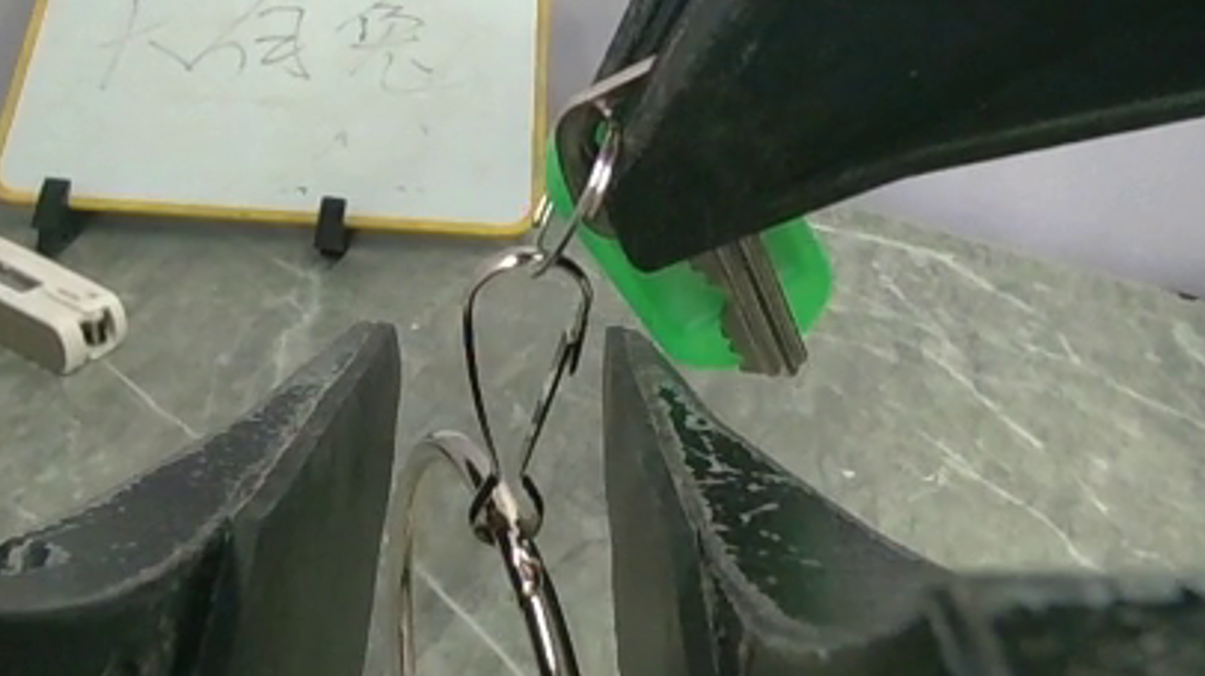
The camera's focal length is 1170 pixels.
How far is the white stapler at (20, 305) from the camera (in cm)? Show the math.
Actual size ≈ 4.5 cm
Opposite edges: (2, 342), (46, 258)
Size in pixels = sqrt((46 - 2)^2 + (342 - 258)^2) = 95 px
Distance from the camera = focal length * actual size / size in pixels = 1170 * 4.5 / 95 = 55.4 cm
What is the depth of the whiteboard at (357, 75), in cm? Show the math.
Actual size ≈ 29.5 cm
Opposite edges: (23, 52), (542, 89)
Size in pixels = sqrt((542 - 23)^2 + (89 - 52)^2) = 520 px
Distance from the camera = focal length * actual size / size in pixels = 1170 * 29.5 / 520 = 66.4 cm
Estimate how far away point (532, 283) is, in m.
0.630
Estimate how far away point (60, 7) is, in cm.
67.2
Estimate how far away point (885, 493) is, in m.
0.496
